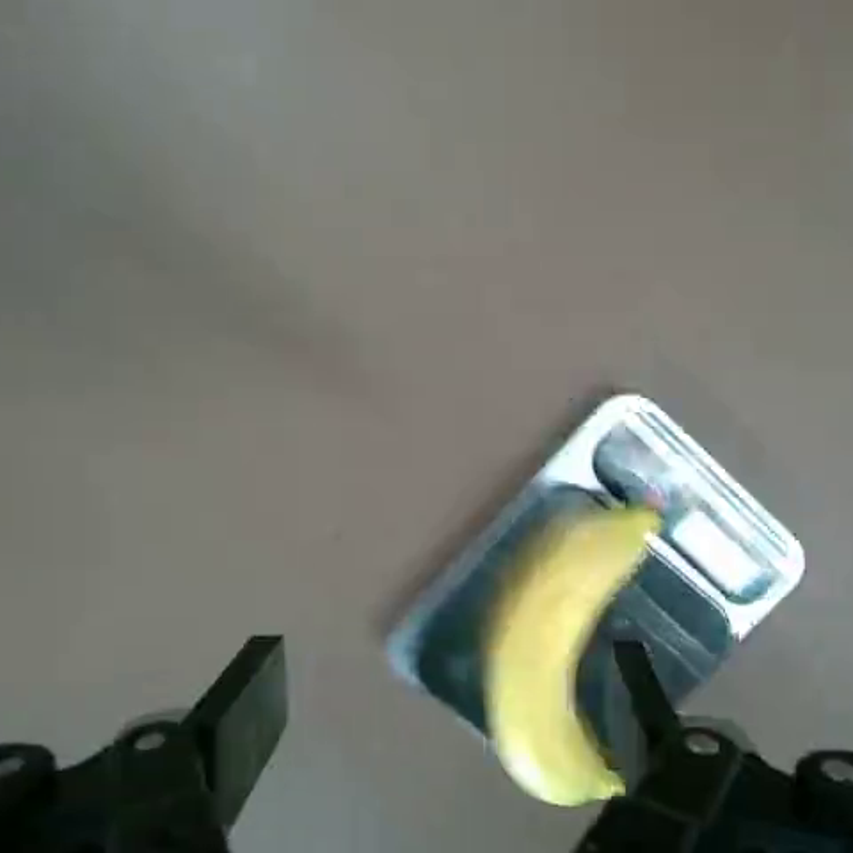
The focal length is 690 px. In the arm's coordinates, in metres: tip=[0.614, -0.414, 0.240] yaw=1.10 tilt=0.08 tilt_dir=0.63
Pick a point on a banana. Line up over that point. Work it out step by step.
Banana: pixel (587, 551)
Where the gripper would land: (449, 454)
Offset right in the picture ≈ 0.071 m
Offset up in the picture ≈ -0.042 m
Picture right, in the arm's axes = (cos(yaw), sin(yaw)) = (cos(1.10), sin(1.10)) = (0.454, 0.891)
Picture up, in the arm's axes = (-sin(yaw), cos(yaw)) = (-0.891, 0.454)
Move = offset right * picture right + offset up * picture up = 0.071 * (0.454, 0.891) + (-0.042) * (-0.891, 0.454) = (0.070, 0.044) m
Target = tip + move = (0.614, -0.414) + (0.070, 0.044) = (0.684, -0.370) m
Length of the move = sqrt(0.070^2 + 0.044^2) = 0.083 m
Lined up before the move (within 0.02 m)? 0.083 >= 0.02, so no
